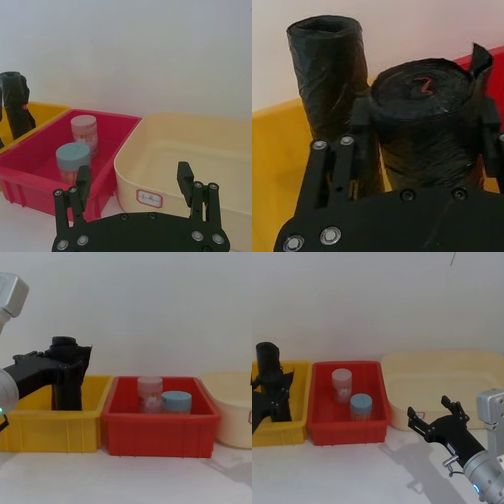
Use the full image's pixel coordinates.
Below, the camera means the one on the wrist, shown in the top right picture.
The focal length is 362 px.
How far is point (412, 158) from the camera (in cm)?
16.0
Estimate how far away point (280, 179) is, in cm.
34.2
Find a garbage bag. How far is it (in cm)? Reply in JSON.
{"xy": [424, 135], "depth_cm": 15.4}
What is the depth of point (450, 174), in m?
0.162
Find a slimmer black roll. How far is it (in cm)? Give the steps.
Location: (327, 80)
Edge pixels: (296, 83), (367, 70)
Span in pixels = √((367 − 296)² + (83 − 70)²) = 72 px
True span ≈ 4.8 cm
Distance from the camera = focal length × true span / span in pixels = 362 × 4.8 / 72 = 24.1 cm
